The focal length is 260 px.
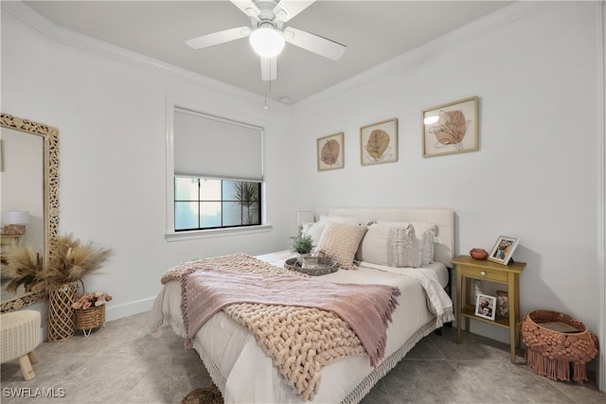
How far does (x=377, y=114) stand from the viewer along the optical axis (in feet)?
10.1

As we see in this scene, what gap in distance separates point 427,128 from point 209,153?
2.63 meters

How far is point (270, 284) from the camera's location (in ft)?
5.65

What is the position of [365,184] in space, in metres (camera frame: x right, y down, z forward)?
(0.77, -0.21, 3.22)

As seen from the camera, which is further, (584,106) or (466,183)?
(466,183)

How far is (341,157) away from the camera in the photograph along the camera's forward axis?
3.47 m

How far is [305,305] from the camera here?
1.34 meters

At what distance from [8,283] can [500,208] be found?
4032 mm

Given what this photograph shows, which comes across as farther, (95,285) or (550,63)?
(95,285)

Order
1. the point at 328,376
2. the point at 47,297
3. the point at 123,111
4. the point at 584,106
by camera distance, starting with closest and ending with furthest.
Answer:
the point at 328,376, the point at 584,106, the point at 47,297, the point at 123,111

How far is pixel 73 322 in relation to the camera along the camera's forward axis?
7.57ft

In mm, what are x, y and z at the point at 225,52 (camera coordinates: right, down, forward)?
(-799, -1550, 2678)

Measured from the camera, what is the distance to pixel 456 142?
243 centimetres

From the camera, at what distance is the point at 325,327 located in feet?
3.93

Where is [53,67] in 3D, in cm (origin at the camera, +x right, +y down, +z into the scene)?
(-223, -120, 231)

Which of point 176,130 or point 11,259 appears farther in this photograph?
point 176,130

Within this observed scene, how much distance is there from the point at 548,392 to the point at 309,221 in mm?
2697

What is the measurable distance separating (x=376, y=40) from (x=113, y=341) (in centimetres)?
362

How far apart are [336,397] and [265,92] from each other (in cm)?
354

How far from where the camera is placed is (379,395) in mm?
1601

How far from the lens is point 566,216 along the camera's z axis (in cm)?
190

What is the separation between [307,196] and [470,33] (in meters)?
2.62

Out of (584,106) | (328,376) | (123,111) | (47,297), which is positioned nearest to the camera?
(328,376)
